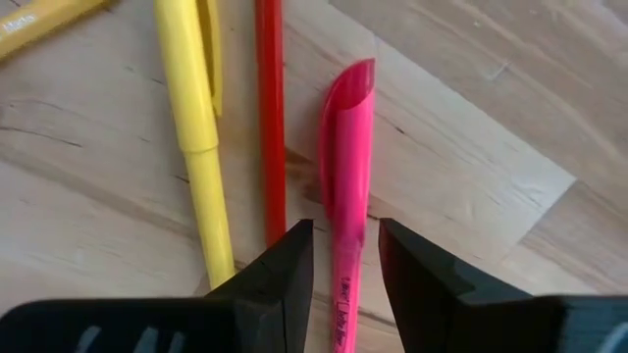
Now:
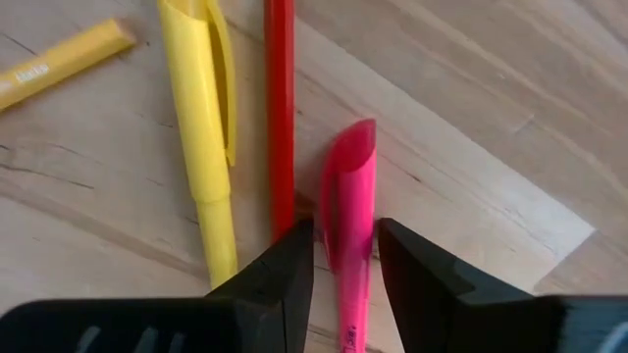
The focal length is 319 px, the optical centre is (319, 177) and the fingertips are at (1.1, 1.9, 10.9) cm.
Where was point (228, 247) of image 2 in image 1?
[217, 201]
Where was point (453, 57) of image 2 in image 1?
[429, 5]
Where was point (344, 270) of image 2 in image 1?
[340, 216]
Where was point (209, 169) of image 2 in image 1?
[196, 118]
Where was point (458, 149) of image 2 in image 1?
[439, 99]
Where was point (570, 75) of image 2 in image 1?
[541, 21]
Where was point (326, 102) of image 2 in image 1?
[312, 54]
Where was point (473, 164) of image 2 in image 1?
[454, 114]
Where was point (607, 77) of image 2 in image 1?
[576, 23]
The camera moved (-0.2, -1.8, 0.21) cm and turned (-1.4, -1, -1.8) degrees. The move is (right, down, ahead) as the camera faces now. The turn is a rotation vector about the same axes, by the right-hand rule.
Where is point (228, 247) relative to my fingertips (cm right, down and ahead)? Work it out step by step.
Match in image 1: (217, 201)
Lens distortion: small
Corrected for the turn = (217, 201) rotated by (1.4, 1, 1.8) degrees = (223, 190)
Disparity in y = 190 − 247 = -57 px
Pixels from centre = 190 − 177 = 13 px
Depth = (focal length × move down − pixels from centre × move ahead) / disparity = (319 × (-1.8) − 13 × 0.21) / (-57) = (-574.2 − 2.73) / (-57) = -576.93 / (-57) = 10.1 cm
Right of the camera = (x − centre x) × depth / focal length = (228 − 319) × 10.1 / 319 = -2.9 cm
Down from the camera = (y − centre y) × depth / focal length = (247 − 177) × 10.1 / 319 = 2.2 cm
From the fingertips = (right, down, depth) − fingertips = (-2.9, 2.2, 10.1) − (1.1, 1.9, 10.9) = (-4.0, 0.3, -0.8) cm
Would the fingertips close on that exact spot? maybe
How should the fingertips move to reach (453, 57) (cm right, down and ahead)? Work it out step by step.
Match in image 1: (429, 5)
Lens distortion: small
Corrected for the turn = (429, 5) rotated by (1.4, 1, 1.8) degrees = (442, -3)
Disparity in y = -3 − 57 = -60 px
Pixels from centre = -3 − 177 = -180 px
Depth = (focal length × move down − pixels from centre × move ahead) / disparity = (319 × (-1.8) − (-180) × 0.21) / (-60) = (-574.2 − (-37.8)) / (-60) = -536.4 / (-60) = 8.9 cm
Right of the camera = (x − centre x) × depth / focal length = (453 − 319) × 8.9 / 319 = 3.7 cm
Down from the camera = (y − centre y) × depth / focal length = (57 − 177) × 8.9 / 319 = -3.3 cm
From the fingertips = (right, down, depth) − fingertips = (3.7, -3.3, 8.9) − (1.1, 1.9, 10.9) = (2.6, -5.2, -2.0) cm
Would the fingertips close on that exact spot? no
